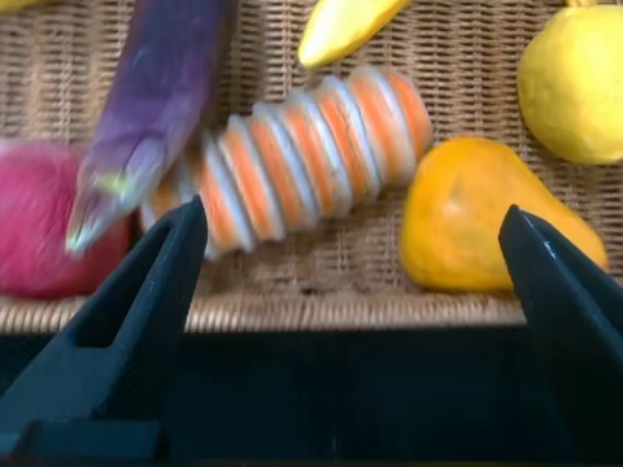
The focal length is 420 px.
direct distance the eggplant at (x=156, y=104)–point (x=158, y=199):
4.3cm
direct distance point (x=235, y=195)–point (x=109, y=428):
13.1cm
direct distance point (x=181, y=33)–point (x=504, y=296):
17.5cm
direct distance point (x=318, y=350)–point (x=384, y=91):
13.7cm
